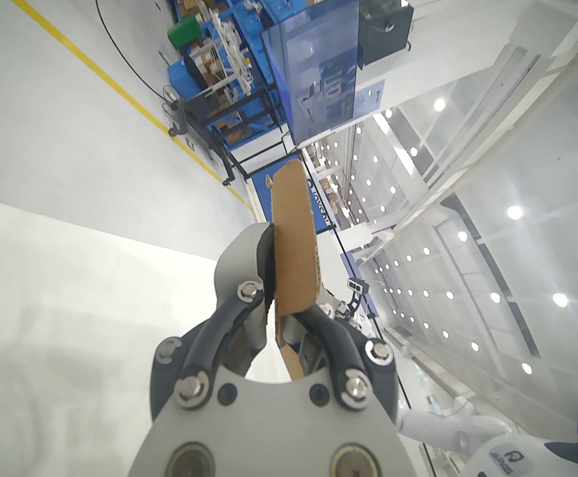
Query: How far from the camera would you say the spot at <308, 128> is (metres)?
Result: 2.55
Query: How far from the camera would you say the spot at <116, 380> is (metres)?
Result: 0.21
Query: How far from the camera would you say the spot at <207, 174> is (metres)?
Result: 2.36
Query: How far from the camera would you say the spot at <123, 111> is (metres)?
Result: 1.38
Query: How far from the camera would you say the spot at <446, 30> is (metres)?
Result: 2.56
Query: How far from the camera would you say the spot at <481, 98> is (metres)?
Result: 3.08
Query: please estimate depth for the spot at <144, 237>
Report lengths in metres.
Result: 1.15
